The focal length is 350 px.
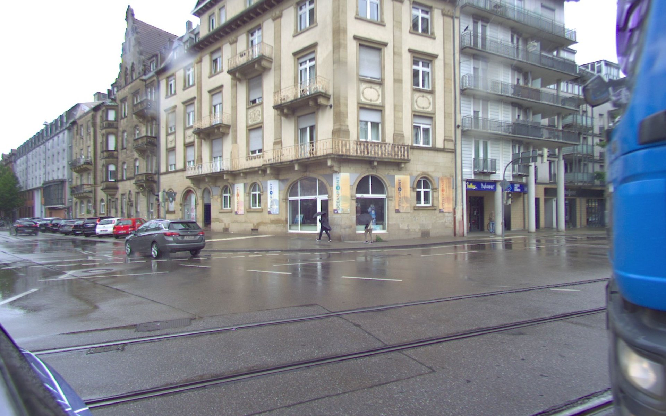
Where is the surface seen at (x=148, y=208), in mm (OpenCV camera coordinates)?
(-18772, 176, 36266)

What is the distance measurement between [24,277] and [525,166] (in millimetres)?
28600

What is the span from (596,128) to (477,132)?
2379cm

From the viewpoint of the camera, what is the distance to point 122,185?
40541 millimetres

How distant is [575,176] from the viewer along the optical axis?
3349cm

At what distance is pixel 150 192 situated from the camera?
34640 mm

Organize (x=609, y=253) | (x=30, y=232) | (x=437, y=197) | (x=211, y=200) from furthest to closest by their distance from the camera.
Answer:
(x=30, y=232) → (x=211, y=200) → (x=437, y=197) → (x=609, y=253)

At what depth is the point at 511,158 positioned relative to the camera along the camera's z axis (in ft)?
84.5

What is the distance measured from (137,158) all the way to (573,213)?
4657 cm

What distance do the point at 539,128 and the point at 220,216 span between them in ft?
83.5

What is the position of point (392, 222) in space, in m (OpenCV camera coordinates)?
(3.91, 0.89, 20.78)

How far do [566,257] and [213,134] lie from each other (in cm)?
3043

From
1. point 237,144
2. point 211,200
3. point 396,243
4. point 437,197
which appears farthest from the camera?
point 211,200

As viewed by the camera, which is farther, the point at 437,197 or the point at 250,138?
the point at 250,138

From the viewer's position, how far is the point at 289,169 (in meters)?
22.2

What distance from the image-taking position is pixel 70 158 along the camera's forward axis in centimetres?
5672

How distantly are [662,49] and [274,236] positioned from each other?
22.2 meters

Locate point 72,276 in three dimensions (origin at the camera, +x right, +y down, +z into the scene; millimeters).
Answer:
(-6997, 1850, 9474)

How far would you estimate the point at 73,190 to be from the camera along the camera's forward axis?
54.1 m

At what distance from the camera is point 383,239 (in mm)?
20455

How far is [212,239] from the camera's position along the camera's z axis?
527 inches

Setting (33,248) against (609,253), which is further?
(33,248)

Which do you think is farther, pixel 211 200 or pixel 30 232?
pixel 30 232
